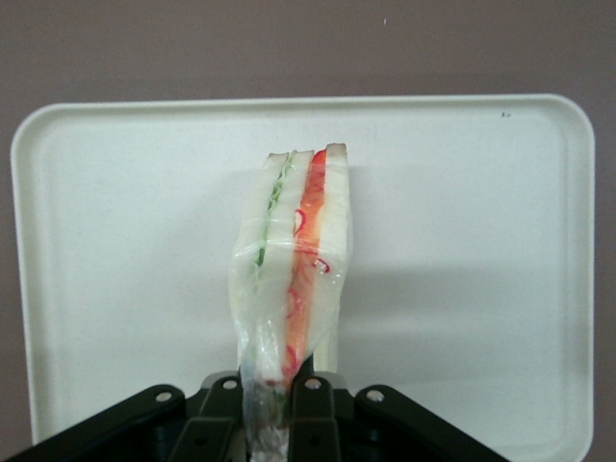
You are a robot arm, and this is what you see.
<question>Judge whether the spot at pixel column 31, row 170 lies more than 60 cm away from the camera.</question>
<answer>no</answer>
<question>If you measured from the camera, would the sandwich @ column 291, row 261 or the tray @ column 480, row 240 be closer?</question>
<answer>the sandwich</answer>
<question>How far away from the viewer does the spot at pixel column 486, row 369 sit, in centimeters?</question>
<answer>approx. 26.2 cm</answer>
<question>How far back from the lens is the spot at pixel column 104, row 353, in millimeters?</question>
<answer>approx. 249 mm</answer>
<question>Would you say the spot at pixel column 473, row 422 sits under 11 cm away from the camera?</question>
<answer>no</answer>
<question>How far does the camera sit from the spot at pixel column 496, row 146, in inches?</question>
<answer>approx. 10.1 in</answer>
